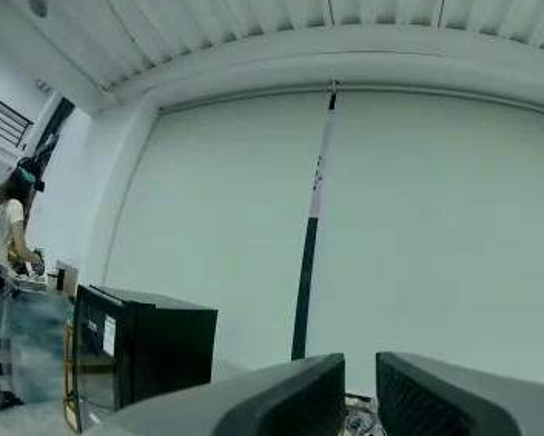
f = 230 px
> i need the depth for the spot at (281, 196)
137.1 centimeters
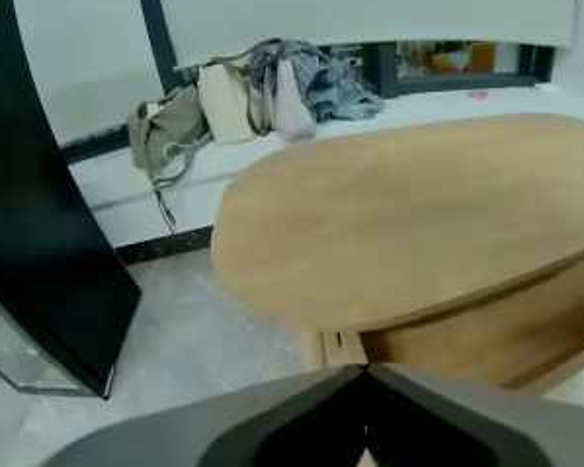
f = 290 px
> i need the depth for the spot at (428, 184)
41.0 centimeters
